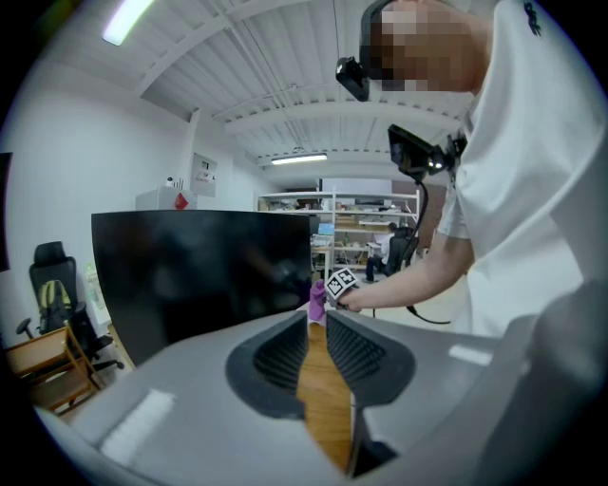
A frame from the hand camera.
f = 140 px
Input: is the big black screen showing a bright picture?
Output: no, it's dark
Input: How far into the scene is the spot at pixel x=391, y=269, counting from the camera? In feet, please. Round it.
Output: approximately 6 ft
Input: How much more distant than the spot at pixel x=377, y=139 is the spot at pixel x=312, y=150? In feet, please. Round it.
Output: approximately 2 ft
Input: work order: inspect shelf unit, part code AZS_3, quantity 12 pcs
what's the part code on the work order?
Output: the part code is AZS_3.
Input: Please tell me whether the monitor at x=199, y=276 or the cloth at x=314, y=298 is farther from the camera.
Output: the cloth
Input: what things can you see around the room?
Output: a large black screen, office chairs, shelves, ceiling lights, a backpack, people
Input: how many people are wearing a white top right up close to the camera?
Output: there's one person up close in a white top.
